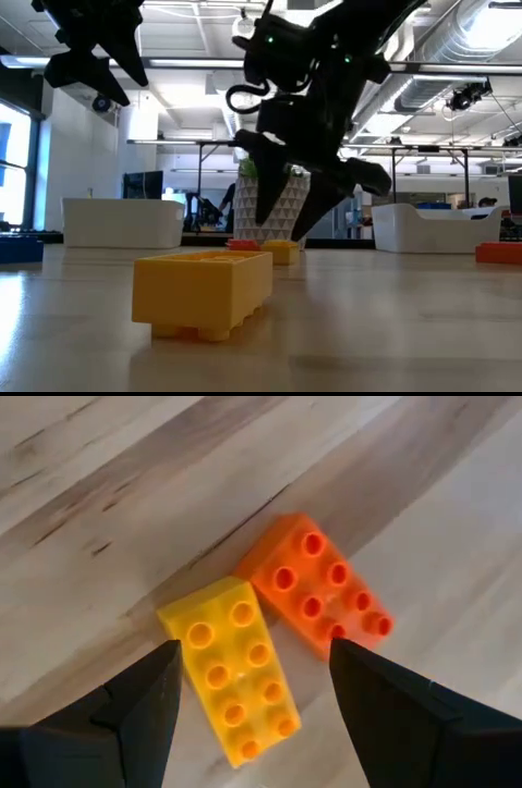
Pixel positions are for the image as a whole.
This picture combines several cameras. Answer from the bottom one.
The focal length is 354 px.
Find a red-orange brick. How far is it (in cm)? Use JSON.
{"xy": [318, 583], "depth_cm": 13.3}
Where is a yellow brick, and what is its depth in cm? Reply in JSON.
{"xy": [236, 667], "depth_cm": 12.6}
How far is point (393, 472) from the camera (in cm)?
16.2
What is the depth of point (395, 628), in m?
0.178
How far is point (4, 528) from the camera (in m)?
0.110
